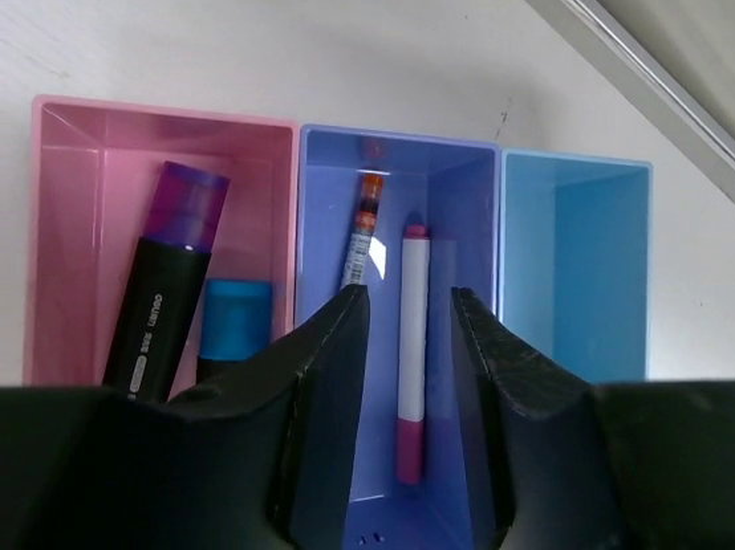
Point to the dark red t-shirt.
There isn't a dark red t-shirt in this view.
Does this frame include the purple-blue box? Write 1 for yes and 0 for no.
1
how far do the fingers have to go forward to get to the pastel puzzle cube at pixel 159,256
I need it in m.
I can't spot any pastel puzzle cube.
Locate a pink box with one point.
80,192
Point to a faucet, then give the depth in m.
I can't tell, because I don't see any faucet.
